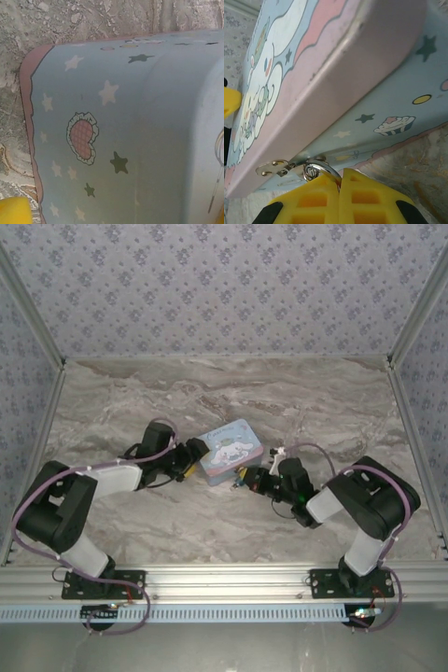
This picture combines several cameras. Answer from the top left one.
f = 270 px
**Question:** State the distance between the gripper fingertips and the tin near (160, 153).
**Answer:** Approximately 4.3 cm.

